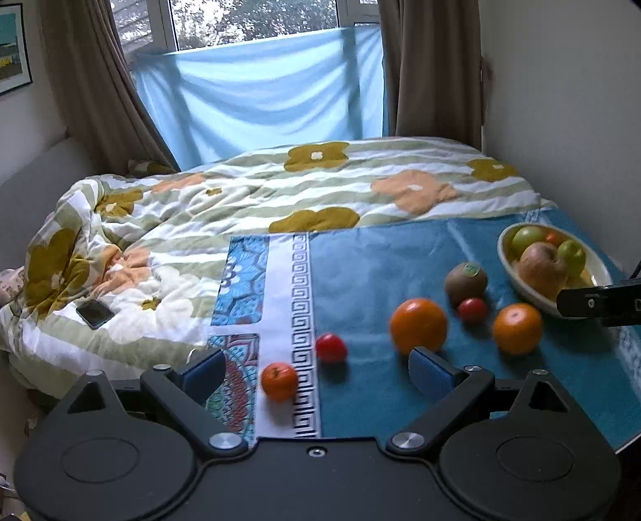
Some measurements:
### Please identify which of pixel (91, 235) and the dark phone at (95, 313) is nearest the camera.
dark phone at (95, 313)

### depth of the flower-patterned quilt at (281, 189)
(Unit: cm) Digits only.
109

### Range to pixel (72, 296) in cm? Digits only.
71

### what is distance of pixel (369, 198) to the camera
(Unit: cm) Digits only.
95

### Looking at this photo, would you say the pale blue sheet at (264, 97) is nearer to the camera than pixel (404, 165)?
nope

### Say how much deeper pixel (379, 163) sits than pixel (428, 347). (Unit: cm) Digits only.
87

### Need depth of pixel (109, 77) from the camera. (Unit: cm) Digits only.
110

